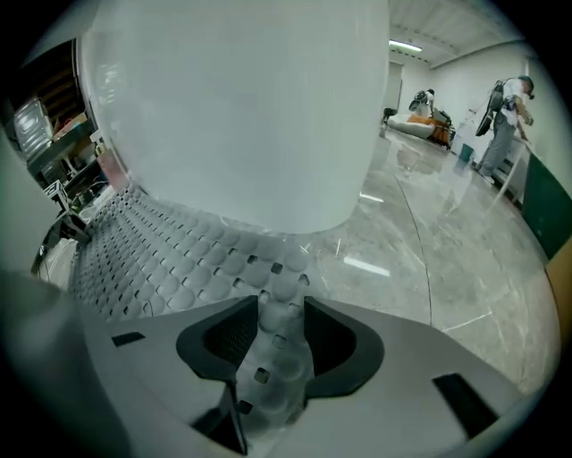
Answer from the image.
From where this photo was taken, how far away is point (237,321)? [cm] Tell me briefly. The distance between the lens and point (237,321) is 7.8 centimeters.
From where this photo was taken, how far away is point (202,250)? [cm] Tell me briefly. The distance between the lens and point (202,250) is 14.4 centimeters.
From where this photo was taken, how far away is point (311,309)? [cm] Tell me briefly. The distance between the lens and point (311,309) is 9.2 centimeters.
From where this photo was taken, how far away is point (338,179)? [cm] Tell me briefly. The distance between the lens and point (338,179) is 12.1 centimeters.
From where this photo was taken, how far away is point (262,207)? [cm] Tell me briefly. The distance between the lens and point (262,207) is 15.1 centimeters.
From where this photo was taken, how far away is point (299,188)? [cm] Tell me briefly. The distance between the lens and point (299,188) is 12.5 centimeters.
